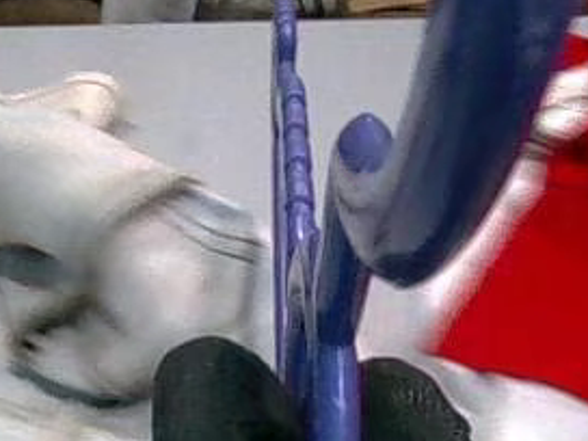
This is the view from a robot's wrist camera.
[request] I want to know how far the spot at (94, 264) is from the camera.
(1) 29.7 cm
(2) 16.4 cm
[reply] 1
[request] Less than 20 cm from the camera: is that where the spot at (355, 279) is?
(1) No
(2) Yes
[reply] 2
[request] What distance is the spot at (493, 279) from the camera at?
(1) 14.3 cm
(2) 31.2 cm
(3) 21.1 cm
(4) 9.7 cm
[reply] 2
